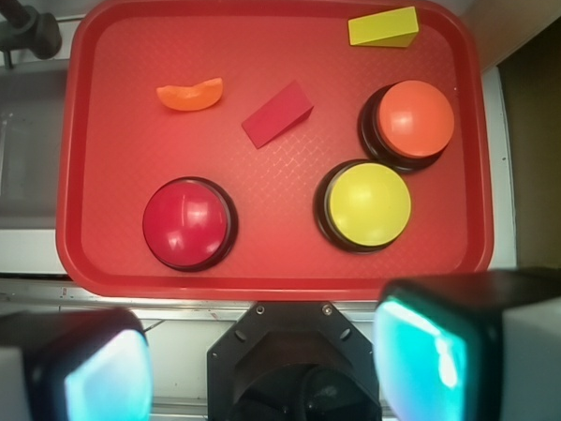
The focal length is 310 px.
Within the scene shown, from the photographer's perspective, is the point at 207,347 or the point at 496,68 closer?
the point at 207,347

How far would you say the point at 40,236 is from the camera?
278 mm

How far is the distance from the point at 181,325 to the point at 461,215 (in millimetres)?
292

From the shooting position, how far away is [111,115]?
0.289 metres

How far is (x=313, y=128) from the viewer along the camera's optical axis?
0.303 metres

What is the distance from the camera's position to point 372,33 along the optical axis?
1.013ft

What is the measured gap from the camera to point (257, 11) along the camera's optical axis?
30.7 cm

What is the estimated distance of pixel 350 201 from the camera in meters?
0.263

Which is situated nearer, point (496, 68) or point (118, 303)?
point (118, 303)

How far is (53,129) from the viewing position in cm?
28.7

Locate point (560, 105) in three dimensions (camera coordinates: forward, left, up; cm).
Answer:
(26.9, -26.1, 9.8)

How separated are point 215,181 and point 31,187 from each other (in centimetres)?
18.5

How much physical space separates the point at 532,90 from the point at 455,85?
7.8cm

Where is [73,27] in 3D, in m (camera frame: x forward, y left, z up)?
(0.295, 0.216, 0.192)

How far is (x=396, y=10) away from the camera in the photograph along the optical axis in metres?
0.305

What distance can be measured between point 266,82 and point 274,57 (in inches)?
1.09

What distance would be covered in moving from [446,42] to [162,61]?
29.9cm

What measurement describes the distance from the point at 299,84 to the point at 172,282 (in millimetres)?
212

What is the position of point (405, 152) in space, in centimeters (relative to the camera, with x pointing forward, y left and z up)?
(27.6, -11.1, 5.1)

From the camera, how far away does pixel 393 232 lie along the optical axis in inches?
10.35
